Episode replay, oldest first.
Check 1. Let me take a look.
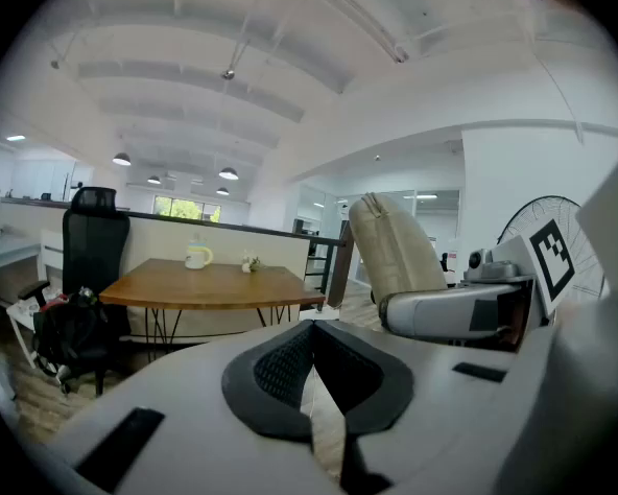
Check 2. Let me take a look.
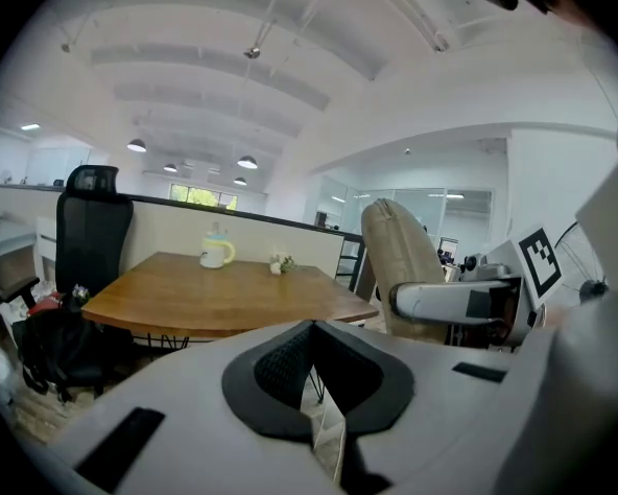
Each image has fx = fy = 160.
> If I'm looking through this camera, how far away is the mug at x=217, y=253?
69 cm.
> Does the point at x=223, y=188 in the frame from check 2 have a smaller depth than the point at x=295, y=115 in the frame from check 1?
No.
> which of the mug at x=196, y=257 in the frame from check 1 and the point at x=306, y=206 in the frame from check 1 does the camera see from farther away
The point at x=306, y=206 in the frame from check 1.
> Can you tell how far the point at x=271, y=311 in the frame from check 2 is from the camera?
48 cm.
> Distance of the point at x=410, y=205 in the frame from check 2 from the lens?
308 cm.
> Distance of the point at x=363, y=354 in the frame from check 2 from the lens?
6 cm.
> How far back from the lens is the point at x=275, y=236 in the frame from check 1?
129 cm.
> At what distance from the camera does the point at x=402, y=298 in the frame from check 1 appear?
9 cm.
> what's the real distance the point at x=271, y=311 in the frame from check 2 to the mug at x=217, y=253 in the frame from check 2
42 cm.
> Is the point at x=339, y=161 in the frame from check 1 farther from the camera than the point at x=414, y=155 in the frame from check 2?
No.
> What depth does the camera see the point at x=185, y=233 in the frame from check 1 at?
92 cm.
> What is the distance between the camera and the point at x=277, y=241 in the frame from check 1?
131 cm.
